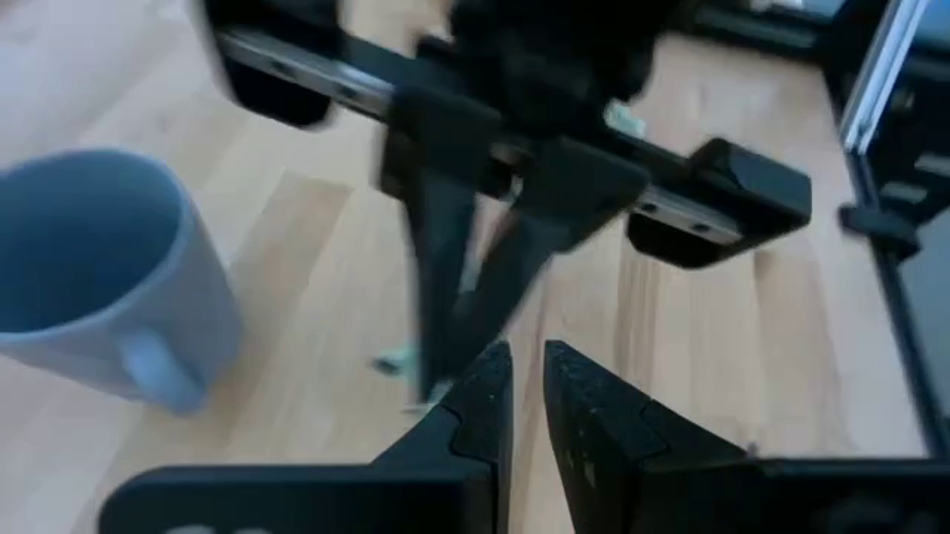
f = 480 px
Seen from the wrist camera, the blue-grey mug is offset from the fingertips by 135 millimetres left.
The scene depth at the blue-grey mug is 166 millimetres.
